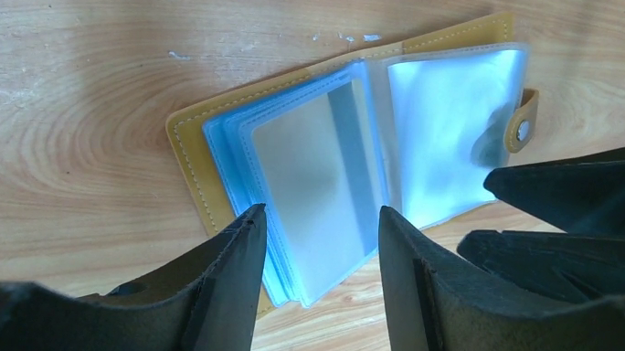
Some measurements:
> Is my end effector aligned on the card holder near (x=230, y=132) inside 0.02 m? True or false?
false
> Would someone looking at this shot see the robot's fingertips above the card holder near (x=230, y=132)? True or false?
False.
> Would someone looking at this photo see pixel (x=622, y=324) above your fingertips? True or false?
False.
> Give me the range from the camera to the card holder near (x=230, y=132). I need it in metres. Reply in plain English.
The card holder near (x=230, y=132) sits about 0.140 m away.
